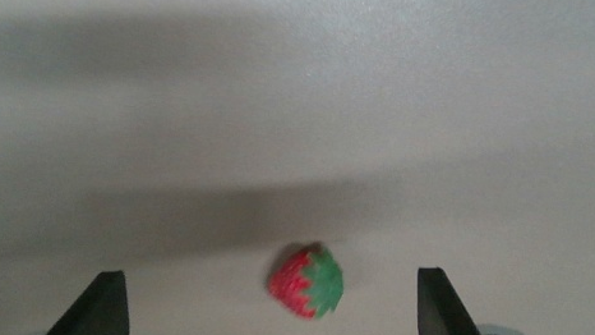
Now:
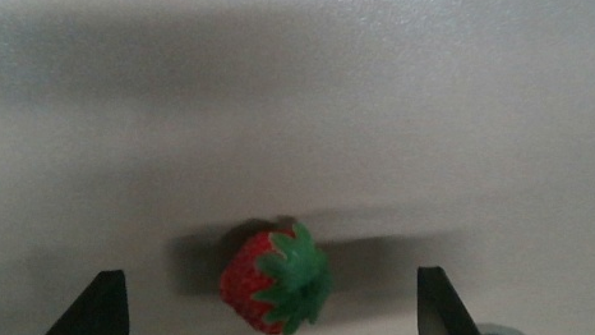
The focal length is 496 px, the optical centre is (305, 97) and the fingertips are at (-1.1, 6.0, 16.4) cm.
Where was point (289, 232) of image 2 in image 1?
[317, 252]
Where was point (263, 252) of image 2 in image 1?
[302, 267]
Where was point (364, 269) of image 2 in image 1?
[373, 265]
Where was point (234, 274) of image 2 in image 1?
[281, 279]
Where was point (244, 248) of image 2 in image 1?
[289, 265]
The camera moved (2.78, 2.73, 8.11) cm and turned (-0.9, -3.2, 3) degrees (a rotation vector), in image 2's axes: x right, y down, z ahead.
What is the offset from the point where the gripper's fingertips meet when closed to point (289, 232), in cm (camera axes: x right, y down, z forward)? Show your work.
Same point in image 1: (317, 252)
Lens distortion: small
Without the rotation = (317, 252) rotated by (0.9, 3.2, -3) degrees = (353, 242)
Disparity in x = 353 - 289 = 64 px
Pixels from centre = 353 - 305 = 48 px
Depth = (focal length × move right - pixels from centre × move ahead) / disparity = (496 × 2.78 - 48 × 8.11) / 64 = (1378.88 - 389.28) / 64 = 989.6 / 64 = 15.5 cm
Right of the camera = (x - centre x) × depth / focal length = (289 - 305) × 15.5 / 496 = -0.5 cm
Down from the camera = (y - centre y) × depth / focal length = (232 - 97) × 15.5 / 496 = 4.2 cm
From the fingertips = (right, down, depth) - fingertips = (-0.5, 4.2, 15.5) - (-1.1, 6.0, 16.4) = (0.6, -1.8, -0.9) cm
Would closing now pinch that exact spot? no
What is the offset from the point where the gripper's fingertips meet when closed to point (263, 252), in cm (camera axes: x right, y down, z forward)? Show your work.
Same point in image 1: (302, 267)
Lens distortion: small
Without the rotation = (302, 267) rotated by (0.9, 3.2, -3) degrees = (338, 258)
Disparity in x = 338 - 263 = 75 px
Pixels from centre = 338 - 305 = 33 px
Depth = (focal length × move right - pixels from centre × move ahead) / disparity = (496 × 2.78 - 33 × 8.11) / 75 = (1378.88 - 267.63) / 75 = 1111.25 / 75 = 14.8 cm
Right of the camera = (x - centre x) × depth / focal length = (263 - 305) × 14.8 / 496 = -1.3 cm
Down from the camera = (y - centre y) × depth / focal length = (252 - 97) × 14.8 / 496 = 4.6 cm
From the fingertips = (right, down, depth) - fingertips = (-1.3, 4.6, 14.8) - (-1.1, 6.0, 16.4) = (-0.2, -1.4, -1.6) cm
Would closing now pinch that exact spot? maybe
